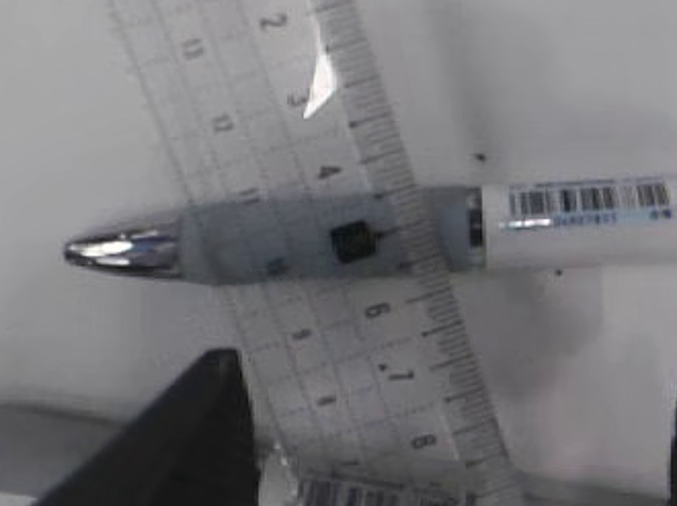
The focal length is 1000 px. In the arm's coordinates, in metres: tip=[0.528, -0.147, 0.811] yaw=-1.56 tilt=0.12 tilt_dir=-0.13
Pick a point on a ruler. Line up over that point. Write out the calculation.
Ruler: at (304, 183)
Spot straight below the gripper: (456, 314)
Error right in the image: about -0.020 m
Error up in the image: about 0.018 m
Image right, in the arm's axes = (cos(yaw), sin(yaw)) = (cos(-1.56), sin(-1.56)) = (0.011, -1.000)
Image up, in the arm's axes = (-sin(yaw), cos(yaw)) = (1.000, 0.011)
Move = error right * image right + error up * image up = -0.020 * (0.011, -1.000) + 0.018 * (1.000, 0.011) = (0.018, 0.020) m
New position = tip + move = (0.528, -0.147) + (0.018, 0.020) = (0.546, -0.127) m
Length of the move = sqrt(0.018^2 + 0.020^2) = 0.027 m
Lined up to begin with (within 0.02 m)? 0.027 >= 0.02, so no
